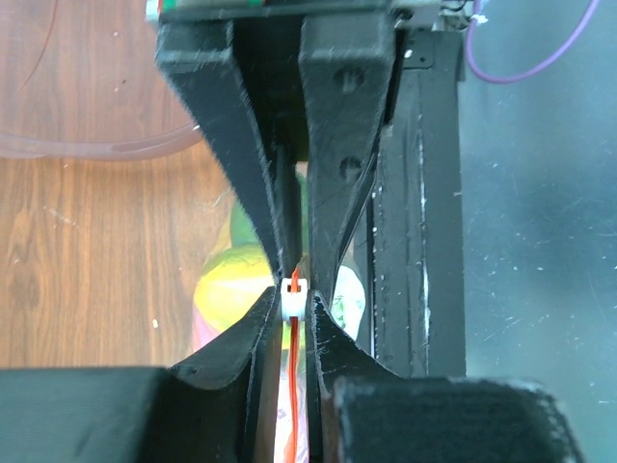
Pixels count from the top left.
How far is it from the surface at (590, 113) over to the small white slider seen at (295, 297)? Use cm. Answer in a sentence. From the surface at (590, 113) to the small white slider seen at (295, 297) it is 53.7 centimeters.
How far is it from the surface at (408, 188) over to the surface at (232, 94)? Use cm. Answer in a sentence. From the surface at (408, 188) to the surface at (232, 94) it is 38.3 centimeters.
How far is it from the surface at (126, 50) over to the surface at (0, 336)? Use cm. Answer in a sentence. From the surface at (126, 50) to the surface at (0, 336) it is 35.4 centimeters.
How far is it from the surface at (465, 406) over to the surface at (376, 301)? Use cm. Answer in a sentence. From the surface at (465, 406) to the surface at (376, 301) it is 42.7 centimeters.
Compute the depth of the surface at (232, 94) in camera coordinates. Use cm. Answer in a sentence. In this image, the depth of the surface at (232, 94) is roughly 10.3 centimeters.
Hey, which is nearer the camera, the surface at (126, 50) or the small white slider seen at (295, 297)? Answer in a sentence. Of the surface at (126, 50) and the small white slider seen at (295, 297), the lower depth value goes to the small white slider seen at (295, 297).
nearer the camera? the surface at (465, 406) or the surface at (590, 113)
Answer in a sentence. Looking at the surface at (465, 406) and the surface at (590, 113), what sits nearer the lens is the surface at (465, 406).
